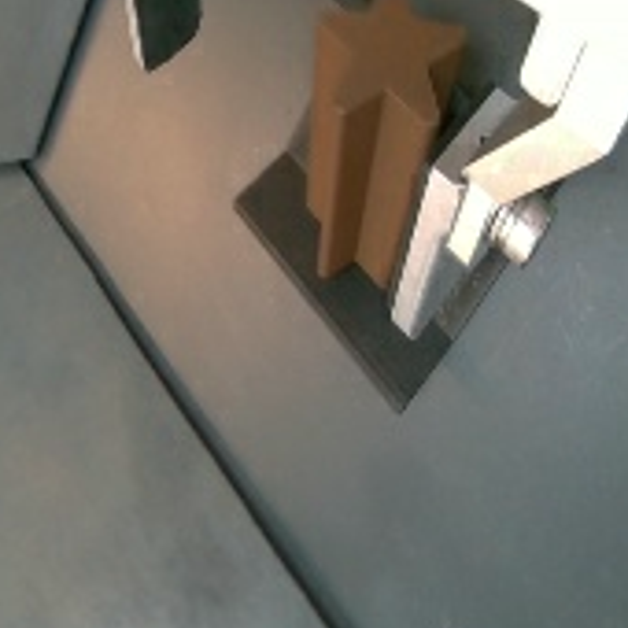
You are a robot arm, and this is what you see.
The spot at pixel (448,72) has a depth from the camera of 0.21 meters.
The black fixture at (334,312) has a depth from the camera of 0.29 meters.
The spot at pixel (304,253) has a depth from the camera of 0.30 meters.
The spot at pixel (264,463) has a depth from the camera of 0.37 meters.
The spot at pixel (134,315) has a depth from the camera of 0.40 meters.
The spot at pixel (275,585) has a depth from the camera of 0.35 meters.
